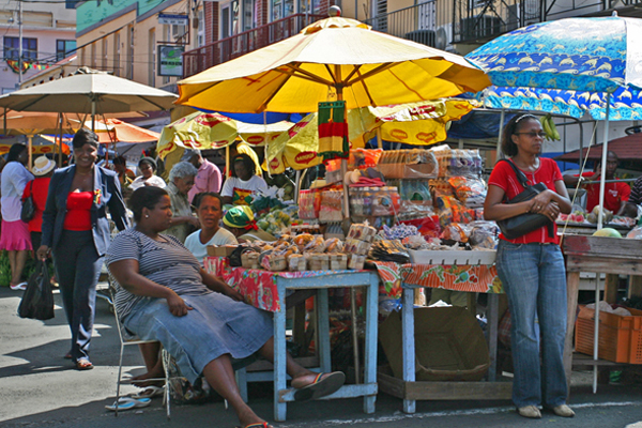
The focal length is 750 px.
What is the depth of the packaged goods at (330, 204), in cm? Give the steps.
Opposite edges: (330, 189), (330, 222)
Real size ≈ 26.6 cm
Size in the image = 222 - 189 = 33 px
Distance from the camera = focal length × real size / size in the image = 750 × 26.6 / 33 = 604.5 cm
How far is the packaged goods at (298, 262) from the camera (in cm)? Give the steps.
Opposite edges: (287, 262), (307, 262)
Real size ≈ 12.0 cm
Size in the image = 307 - 287 = 20 px
Distance from the camera = focal length × real size / size in the image = 750 × 12.0 / 20 = 450.0 cm
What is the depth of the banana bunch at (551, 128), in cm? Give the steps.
Opposite edges: (546, 113), (558, 140)
Real size ≈ 28.9 cm
Size in the image = √((558 - 546)² + (140 - 113)²) = 30 px
Distance from the camera = focal length × real size / size in the image = 750 × 28.9 / 30 = 722.5 cm
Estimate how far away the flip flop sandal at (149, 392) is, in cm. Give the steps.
Opposite edges: (131, 393), (163, 392)
Real size ≈ 23.0 cm
Size in the image = √((163 - 131)² + (393 - 392)²) = 32 px
Distance from the camera = focal length × real size / size in the image = 750 × 23.0 / 32 = 539.1 cm
